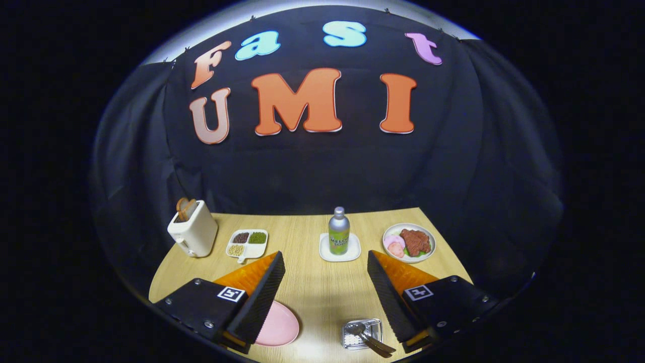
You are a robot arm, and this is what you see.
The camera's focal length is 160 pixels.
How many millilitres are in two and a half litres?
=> 2,500 millilitres
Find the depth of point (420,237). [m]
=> 0.469
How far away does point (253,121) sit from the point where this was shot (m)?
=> 0.583
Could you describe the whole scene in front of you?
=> A light wooden table stands in front of a dark curtain with big colourful letters spelling 'Fast UMI'. On the table are a white toaster with bread in it, a divided white dish, a green and silver bottle on a white dish, a plate of food, a pink oval item and a small metallic container with utensils. Two orange and black gripper fingers reach in from the bottom.
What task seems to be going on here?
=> You seem to be getting ready to handle food and tableware on a table, though nothing is gripped yet.
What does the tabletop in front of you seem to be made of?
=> Light-coloured wood
